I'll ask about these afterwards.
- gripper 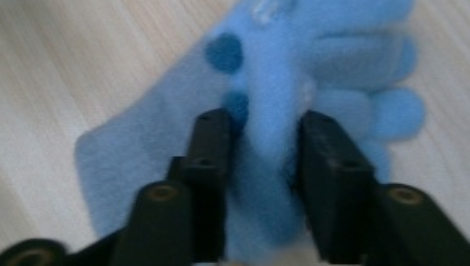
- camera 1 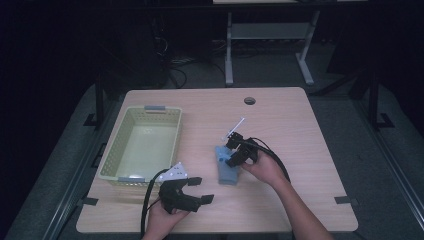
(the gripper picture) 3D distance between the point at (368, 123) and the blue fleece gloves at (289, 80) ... 3.6 cm
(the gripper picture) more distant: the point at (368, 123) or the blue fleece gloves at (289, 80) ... The point at (368, 123)
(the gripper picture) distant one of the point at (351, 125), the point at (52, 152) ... The point at (52, 152)
